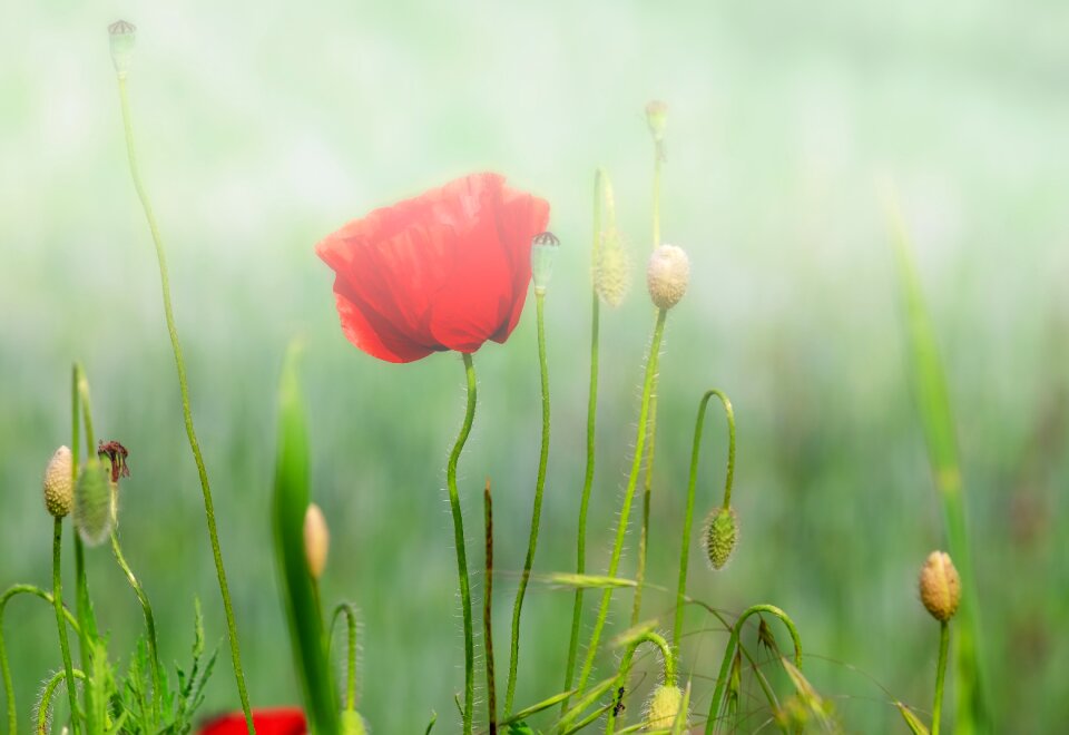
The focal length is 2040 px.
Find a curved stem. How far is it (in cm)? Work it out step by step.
Location: (591, 440)
Edges: (565, 712), (600, 173)
Apparent size = √((600 − 565)² + (712 − 173)²) = 540 px
Real size ≈ 14.6 cm
Depth = focal length × real size / apparent size = 2040 × 14.6 / 540 = 55.2 cm
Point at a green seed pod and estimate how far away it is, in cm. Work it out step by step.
Location: (94, 503)
Edges: (94, 457), (94, 545)
Apparent size = 545 − 457 = 88 px
Real size ≈ 2.0 cm
Depth = focal length × real size / apparent size = 2040 × 2.0 / 88 = 46.4 cm
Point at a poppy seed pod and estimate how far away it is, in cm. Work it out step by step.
Location: (59, 483)
Edges: (58, 517), (60, 447)
Apparent size = √((60 − 58)² + (517 − 447)²) = 70 px
Real size ≈ 1.8 cm
Depth = focal length × real size / apparent size = 2040 × 1.8 / 70 = 52.5 cm
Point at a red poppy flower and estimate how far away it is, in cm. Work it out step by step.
Location: (435, 270)
Edges: (340, 314), (547, 214)
Apparent size = √((547 − 340)² + (314 − 214)²) = 230 px
Real size ≈ 6.2 cm
Depth = focal length × real size / apparent size = 2040 × 6.2 / 230 = 55.0 cm
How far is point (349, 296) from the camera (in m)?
0.568
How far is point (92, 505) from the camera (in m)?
0.473
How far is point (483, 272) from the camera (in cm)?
54.7
